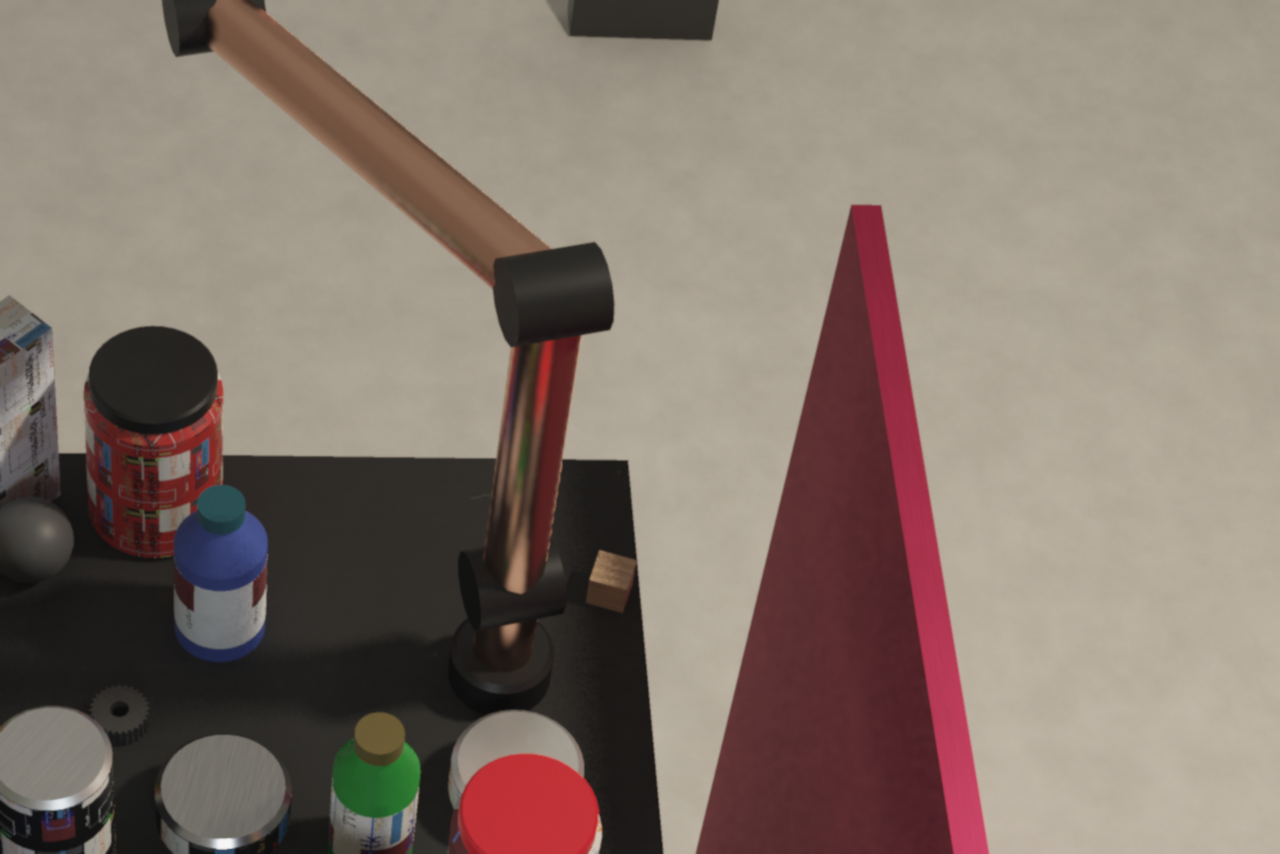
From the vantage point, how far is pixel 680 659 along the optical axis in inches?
116.48

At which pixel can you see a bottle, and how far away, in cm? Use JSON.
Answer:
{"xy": [374, 790], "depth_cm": 186.2}

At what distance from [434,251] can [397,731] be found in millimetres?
1449

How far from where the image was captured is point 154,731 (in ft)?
6.53

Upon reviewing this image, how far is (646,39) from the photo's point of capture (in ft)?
11.47

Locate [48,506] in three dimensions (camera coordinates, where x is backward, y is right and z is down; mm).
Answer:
(-2029, -388, 52)

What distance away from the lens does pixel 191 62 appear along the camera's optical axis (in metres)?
3.39

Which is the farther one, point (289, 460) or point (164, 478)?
point (289, 460)

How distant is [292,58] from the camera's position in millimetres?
1880

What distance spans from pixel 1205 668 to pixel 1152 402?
0.34 meters

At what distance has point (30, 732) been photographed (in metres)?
1.85

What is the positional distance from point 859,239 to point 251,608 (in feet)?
1.51

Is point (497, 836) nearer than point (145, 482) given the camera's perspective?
Yes

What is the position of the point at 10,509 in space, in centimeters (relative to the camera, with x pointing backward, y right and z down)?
(-202.2, -41.2, 5.4)

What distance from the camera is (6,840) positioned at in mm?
1864

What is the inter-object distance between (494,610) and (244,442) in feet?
3.84

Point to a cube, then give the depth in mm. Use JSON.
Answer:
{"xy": [611, 581], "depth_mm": 2074}

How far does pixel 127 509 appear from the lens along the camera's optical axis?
203.1 centimetres

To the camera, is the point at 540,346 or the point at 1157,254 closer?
the point at 540,346
